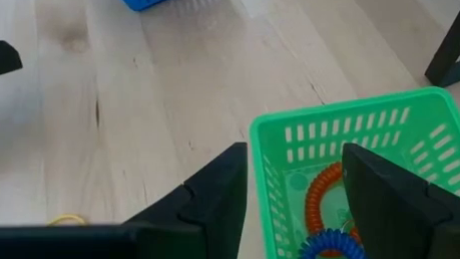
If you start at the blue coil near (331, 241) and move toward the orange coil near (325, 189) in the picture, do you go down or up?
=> Up
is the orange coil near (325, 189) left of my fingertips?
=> No
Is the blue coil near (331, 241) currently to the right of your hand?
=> Yes
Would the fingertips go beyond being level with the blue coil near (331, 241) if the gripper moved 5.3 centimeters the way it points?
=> Yes
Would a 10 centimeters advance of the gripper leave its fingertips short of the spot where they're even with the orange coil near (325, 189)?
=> No
